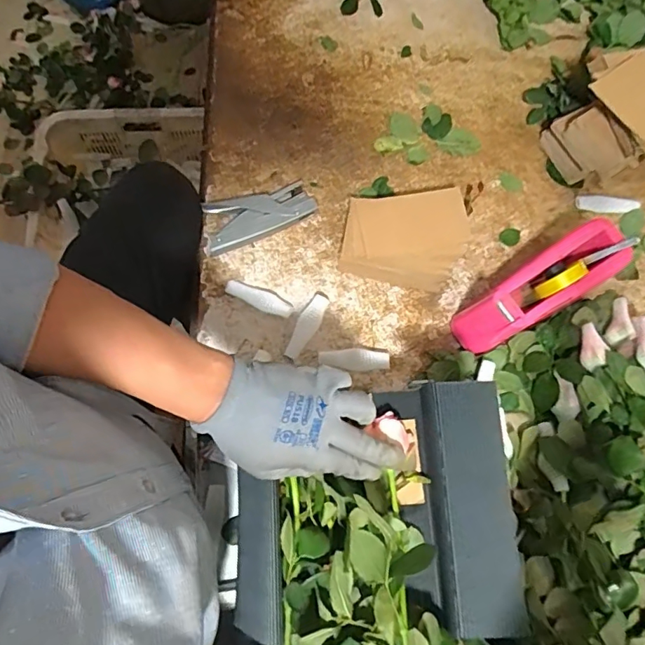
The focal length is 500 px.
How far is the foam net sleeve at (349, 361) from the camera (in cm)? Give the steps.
Edges: (317, 360), (390, 360)
Physical size ≈ 9.1 cm
Size in the image = 390 - 317 = 73 px
Depth = focal length × physical size / size in the image = 500 × 9.1 / 73 = 62.3 cm
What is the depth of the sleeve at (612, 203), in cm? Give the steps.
Edges: (574, 203), (641, 207)
Physical size ≈ 9.3 cm
Size in the image = √((641 - 574)² + (207 - 203)²) = 67 px
Depth = focal length × physical size / size in the image = 500 × 9.3 / 67 = 69.4 cm
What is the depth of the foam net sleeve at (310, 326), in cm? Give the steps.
Edges: (322, 293), (289, 358)
Physical size ≈ 9.5 cm
Size in the image = √((322 - 289)² + (358 - 293)²) = 73 px
Depth = focal length × physical size / size in the image = 500 × 9.5 / 73 = 65.1 cm
